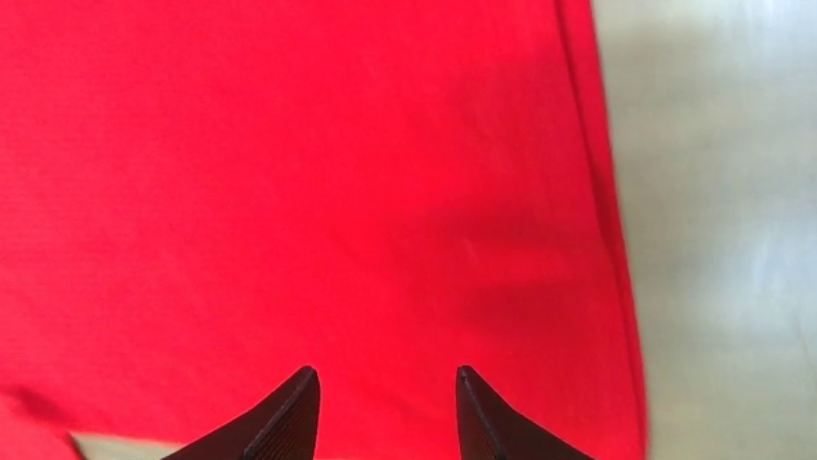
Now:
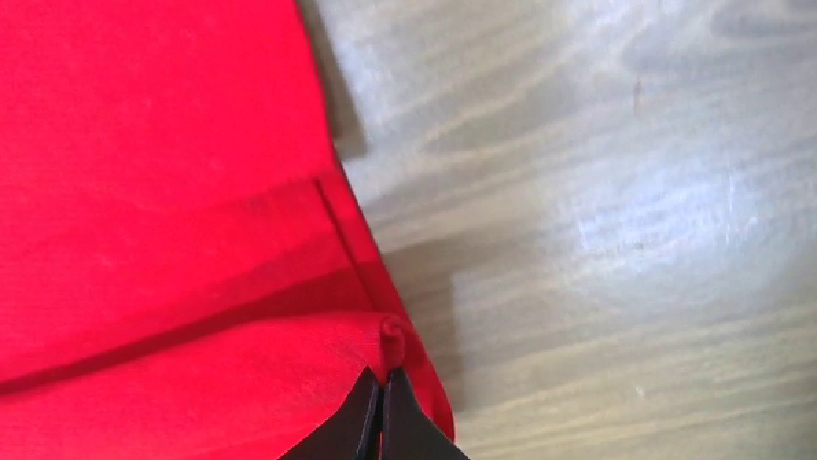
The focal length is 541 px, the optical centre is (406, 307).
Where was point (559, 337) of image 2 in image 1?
[749, 79]
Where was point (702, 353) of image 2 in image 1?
out of view
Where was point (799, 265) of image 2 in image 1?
out of view
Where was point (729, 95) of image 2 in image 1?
out of view
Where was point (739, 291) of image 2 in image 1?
out of view
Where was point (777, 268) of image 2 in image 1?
out of view
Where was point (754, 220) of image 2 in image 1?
out of view
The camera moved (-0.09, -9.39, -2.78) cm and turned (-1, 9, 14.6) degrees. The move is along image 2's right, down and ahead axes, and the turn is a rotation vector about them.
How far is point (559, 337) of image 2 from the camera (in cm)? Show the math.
In image 1: (749, 79)
Lens distortion: small
With the camera's turn undone = (749, 79) rotated by (1, -9, -14.6) degrees = (580, 21)
Shift in y = 21 − 337 = -316 px
Pixels from centre = 21 − 307 = -286 px
Depth = (focal length × move down − pixels from centre × move ahead) / shift = (541 × (-9.39) − (-286) × (-2.78)) / (-316) = (-5079.99 − 795.08) / (-316) = -5875.07 / (-316) = 18.6 cm
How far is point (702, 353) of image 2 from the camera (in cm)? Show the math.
In image 1: out of view, so can't triangulate
Estimated depth ≈ 17.8 cm
